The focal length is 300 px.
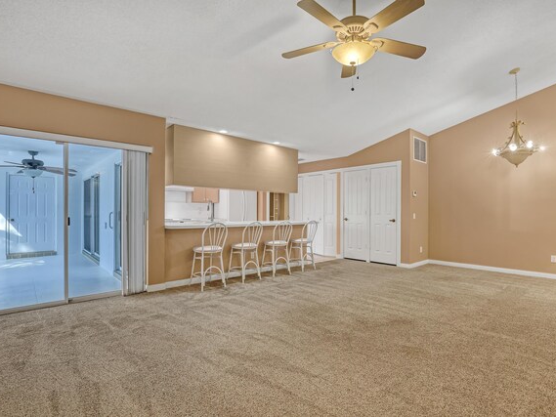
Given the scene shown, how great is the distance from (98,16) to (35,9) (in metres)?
0.47

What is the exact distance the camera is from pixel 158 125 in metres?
4.66

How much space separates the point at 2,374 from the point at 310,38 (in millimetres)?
4074

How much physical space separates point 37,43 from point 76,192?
2.81 metres

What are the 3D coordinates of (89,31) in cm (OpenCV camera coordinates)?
(-176, -165, 285)

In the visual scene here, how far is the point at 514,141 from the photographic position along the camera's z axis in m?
5.24

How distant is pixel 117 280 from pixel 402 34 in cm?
540

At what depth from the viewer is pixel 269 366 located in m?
2.36

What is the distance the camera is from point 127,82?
370 centimetres

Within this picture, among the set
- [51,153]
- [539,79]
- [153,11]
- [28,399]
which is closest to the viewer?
[28,399]

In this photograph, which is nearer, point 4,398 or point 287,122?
point 4,398

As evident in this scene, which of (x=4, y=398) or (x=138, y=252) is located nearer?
(x=4, y=398)

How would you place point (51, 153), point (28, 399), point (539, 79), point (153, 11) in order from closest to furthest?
1. point (28, 399)
2. point (153, 11)
3. point (51, 153)
4. point (539, 79)

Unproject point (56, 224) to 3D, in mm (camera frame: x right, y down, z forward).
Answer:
(-3490, 246, 4815)

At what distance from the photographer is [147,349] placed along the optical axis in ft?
8.73

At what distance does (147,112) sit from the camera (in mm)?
4507

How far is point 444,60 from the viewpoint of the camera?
404cm

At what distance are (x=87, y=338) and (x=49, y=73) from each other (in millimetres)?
2863

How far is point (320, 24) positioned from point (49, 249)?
18.1ft

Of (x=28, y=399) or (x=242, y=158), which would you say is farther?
(x=242, y=158)

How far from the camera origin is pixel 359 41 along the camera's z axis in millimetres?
2472

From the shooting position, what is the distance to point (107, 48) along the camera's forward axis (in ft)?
10.2

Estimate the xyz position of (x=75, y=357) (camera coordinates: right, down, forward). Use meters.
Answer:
(-1.66, 1.23, 2.51)
